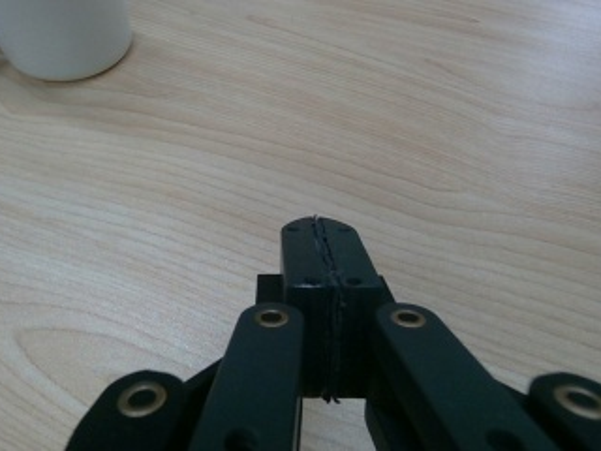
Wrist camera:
Operator: Report the depth value at the mug at pixel (57, 32). Measure in cm. Answer in JSON.
Robot: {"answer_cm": 19.4}
Operator: closer to camera: the spot at pixel (425, 220) or the spot at pixel (200, 344)? Answer in JSON.
Robot: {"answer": "spot at pixel (200, 344)"}
Operator: Could you estimate how far the spot at pixel (181, 376) is from the camera, in cm? Answer in JSON.
Robot: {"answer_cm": 13.6}
Operator: How far is the spot at pixel (250, 117) to the mug at pixel (57, 32), in cm? Answer in JSON.
Robot: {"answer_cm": 10.3}
Operator: what is the distance from camera to the spot at pixel (222, 235) minus the distance to the spot at pixel (365, 286)
Measure in cm. Answer in JSON.
Robot: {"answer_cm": 9.0}
